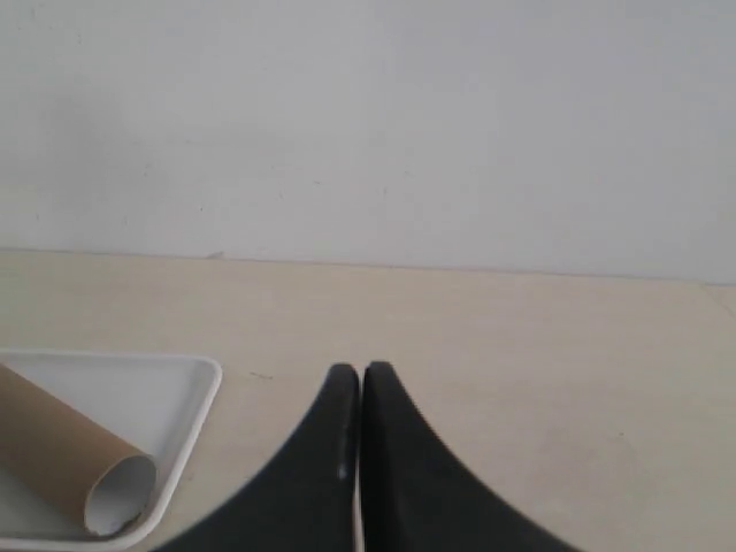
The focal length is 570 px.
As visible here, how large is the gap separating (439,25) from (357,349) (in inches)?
13.23

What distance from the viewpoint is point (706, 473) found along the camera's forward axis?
0.395 metres

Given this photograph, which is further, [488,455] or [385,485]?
[488,455]

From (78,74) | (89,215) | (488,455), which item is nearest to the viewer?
(488,455)

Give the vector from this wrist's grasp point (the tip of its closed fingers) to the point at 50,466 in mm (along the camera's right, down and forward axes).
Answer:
(-188, 96, 222)

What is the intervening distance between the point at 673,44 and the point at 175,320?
0.571 metres

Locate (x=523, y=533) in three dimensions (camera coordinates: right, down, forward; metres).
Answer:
(0.017, 0.031, 0.063)

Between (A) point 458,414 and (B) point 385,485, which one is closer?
(B) point 385,485

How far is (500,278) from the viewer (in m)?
0.682

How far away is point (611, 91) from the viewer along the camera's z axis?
59.3 centimetres

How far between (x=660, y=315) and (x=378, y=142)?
1.161ft

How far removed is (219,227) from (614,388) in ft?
1.546

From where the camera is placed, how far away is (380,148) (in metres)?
0.641

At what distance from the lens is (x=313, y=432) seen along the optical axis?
0.087 m

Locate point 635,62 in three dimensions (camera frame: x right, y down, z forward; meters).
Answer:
(0.272, -0.191, 0.579)

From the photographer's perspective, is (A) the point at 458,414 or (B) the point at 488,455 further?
(A) the point at 458,414

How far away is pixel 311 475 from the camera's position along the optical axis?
75mm

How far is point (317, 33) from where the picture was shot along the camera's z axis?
0.595 meters

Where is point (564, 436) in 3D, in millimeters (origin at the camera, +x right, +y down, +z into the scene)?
(148, 139, 428)

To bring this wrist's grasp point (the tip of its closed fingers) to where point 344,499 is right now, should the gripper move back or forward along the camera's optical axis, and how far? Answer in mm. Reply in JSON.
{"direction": "back", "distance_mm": 50}

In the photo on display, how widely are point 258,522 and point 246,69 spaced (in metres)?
0.612

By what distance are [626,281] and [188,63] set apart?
1.838 ft

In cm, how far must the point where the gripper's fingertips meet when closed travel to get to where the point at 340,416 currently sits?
2.9

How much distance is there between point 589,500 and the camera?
1.219ft

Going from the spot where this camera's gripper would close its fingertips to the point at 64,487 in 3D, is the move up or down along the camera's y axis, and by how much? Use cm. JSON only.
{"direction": "down", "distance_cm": 10.5}

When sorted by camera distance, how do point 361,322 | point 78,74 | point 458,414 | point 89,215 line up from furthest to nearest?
point 89,215, point 78,74, point 361,322, point 458,414

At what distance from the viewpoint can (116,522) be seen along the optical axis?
0.351m
